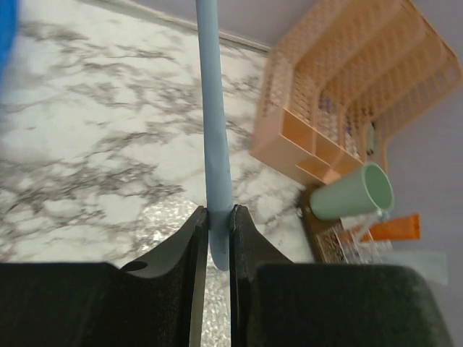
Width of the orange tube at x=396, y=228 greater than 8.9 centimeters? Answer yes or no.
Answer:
no
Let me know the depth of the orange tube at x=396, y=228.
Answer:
47.5 centimeters
